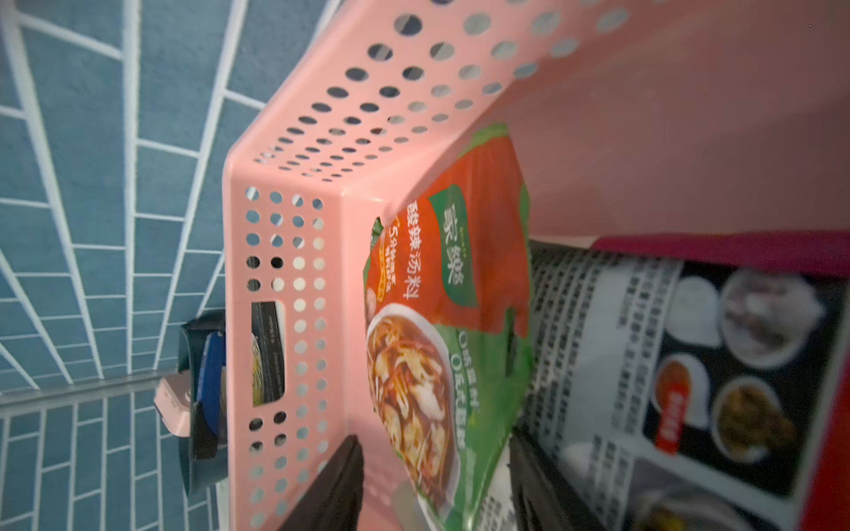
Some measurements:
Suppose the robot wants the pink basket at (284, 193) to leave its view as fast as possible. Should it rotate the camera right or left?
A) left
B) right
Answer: B
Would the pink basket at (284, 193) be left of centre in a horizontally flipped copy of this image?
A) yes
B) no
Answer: B
